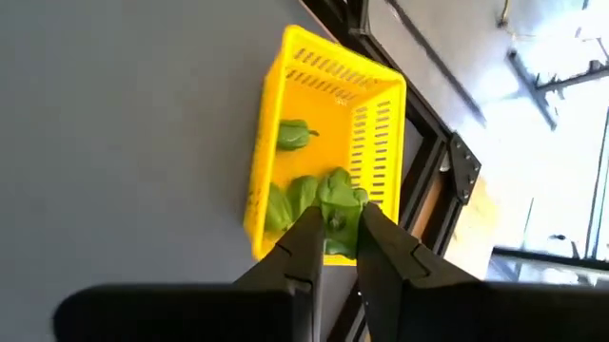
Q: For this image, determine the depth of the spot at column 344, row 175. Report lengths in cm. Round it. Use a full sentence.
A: The distance from the camera to the spot at column 344, row 175 is 28 centimeters.
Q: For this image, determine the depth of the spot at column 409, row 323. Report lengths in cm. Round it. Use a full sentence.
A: The distance from the camera to the spot at column 409, row 323 is 6 centimeters.
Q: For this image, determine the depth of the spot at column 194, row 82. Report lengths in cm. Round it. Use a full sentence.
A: The distance from the camera to the spot at column 194, row 82 is 24 centimeters.
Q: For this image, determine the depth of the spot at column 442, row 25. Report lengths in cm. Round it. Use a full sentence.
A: The distance from the camera to the spot at column 442, row 25 is 40 centimeters.
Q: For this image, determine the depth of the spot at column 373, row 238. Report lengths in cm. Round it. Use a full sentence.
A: The distance from the camera to the spot at column 373, row 238 is 8 centimeters.
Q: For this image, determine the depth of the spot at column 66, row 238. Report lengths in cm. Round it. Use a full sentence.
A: The distance from the camera to the spot at column 66, row 238 is 19 centimeters.
